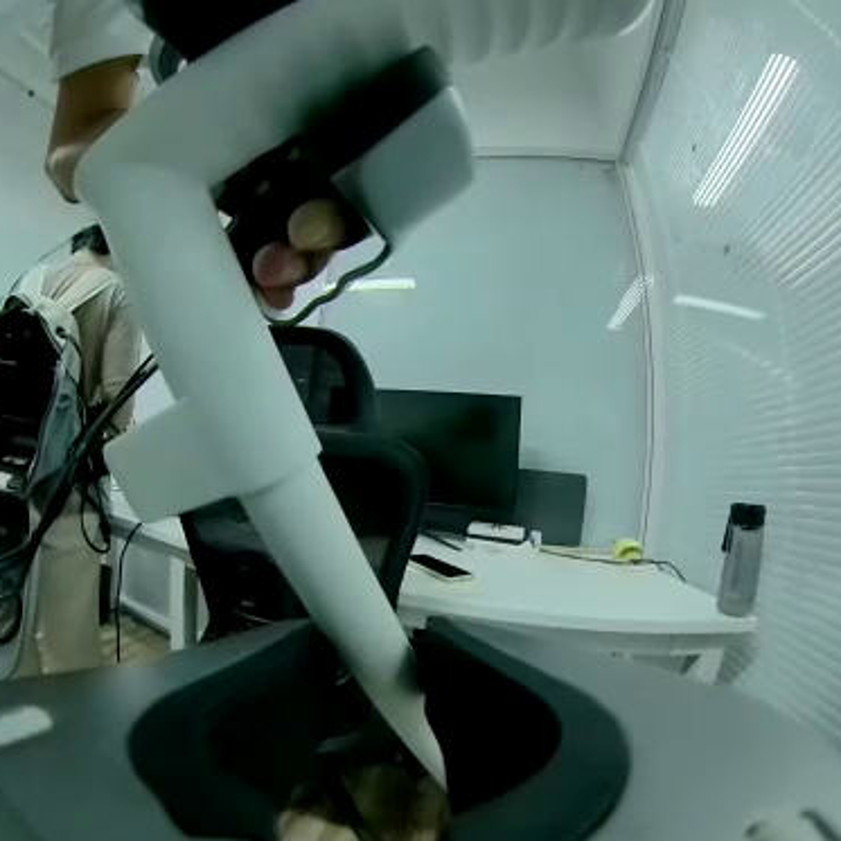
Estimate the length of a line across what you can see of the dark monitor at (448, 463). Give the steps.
Physical size ≈ 36.7 cm
Opposite edges: (448, 393), (448, 512)
Apparent size = 512 − 393 = 119 px
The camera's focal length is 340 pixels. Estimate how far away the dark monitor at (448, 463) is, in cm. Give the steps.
Depth = focal length × physical size / apparent size = 340 × 36.7 / 119 = 104.9 cm
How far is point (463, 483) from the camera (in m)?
1.002
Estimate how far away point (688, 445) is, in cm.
77.4
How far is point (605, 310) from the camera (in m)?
1.066
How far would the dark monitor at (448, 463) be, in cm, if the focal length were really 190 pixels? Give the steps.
Depth = focal length × physical size / apparent size = 190 × 36.7 / 119 = 58.6 cm
